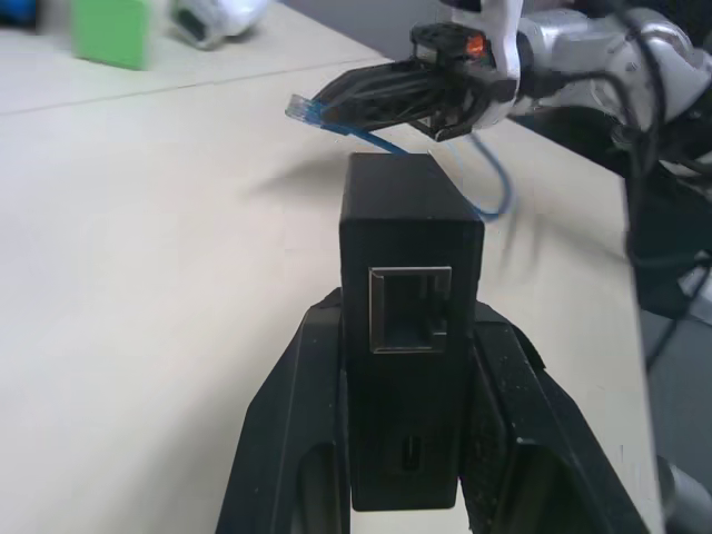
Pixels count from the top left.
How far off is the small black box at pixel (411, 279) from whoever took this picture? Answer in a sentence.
I'd say 0.066 m.

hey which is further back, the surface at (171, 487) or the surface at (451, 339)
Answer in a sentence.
The more distant is the surface at (171, 487).

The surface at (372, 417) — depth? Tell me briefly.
About 0.072 m from the camera.

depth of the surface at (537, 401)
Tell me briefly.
0.062 m.

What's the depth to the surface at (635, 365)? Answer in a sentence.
I'd estimate 0.271 m.

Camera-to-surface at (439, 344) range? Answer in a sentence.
I'd estimate 0.068 m.

